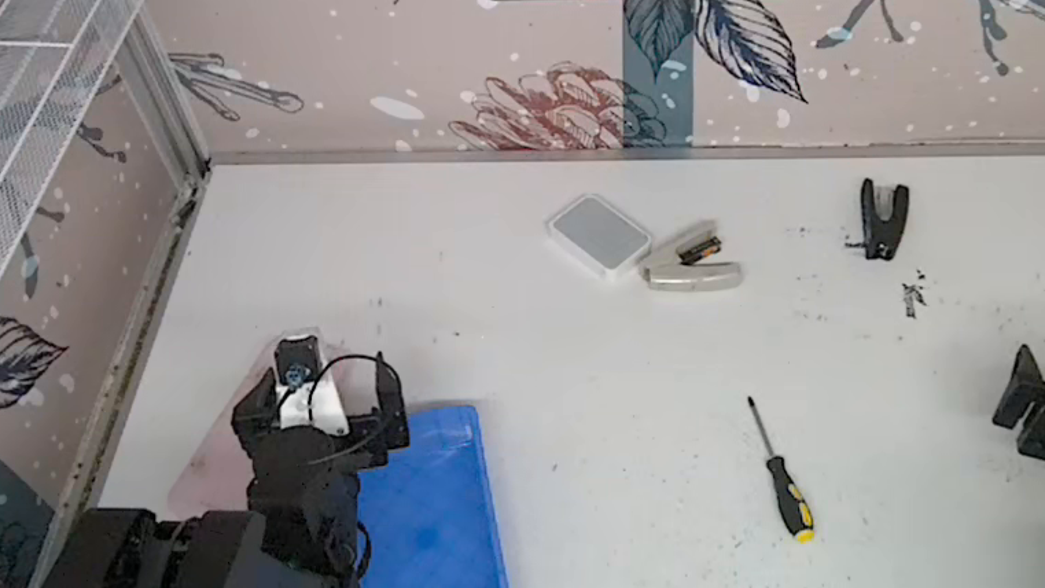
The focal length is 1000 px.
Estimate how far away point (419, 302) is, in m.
1.096
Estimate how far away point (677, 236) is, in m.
1.134
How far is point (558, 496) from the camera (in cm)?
95.4
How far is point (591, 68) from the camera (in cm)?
119.0
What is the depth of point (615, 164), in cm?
128.0
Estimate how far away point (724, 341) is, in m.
1.072
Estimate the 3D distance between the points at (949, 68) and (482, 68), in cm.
55.5
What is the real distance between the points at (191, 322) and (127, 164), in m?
0.203
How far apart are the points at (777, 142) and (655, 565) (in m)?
0.575
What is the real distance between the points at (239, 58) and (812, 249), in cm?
70.4
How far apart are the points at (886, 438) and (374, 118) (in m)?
0.708
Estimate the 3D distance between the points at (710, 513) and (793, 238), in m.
0.361
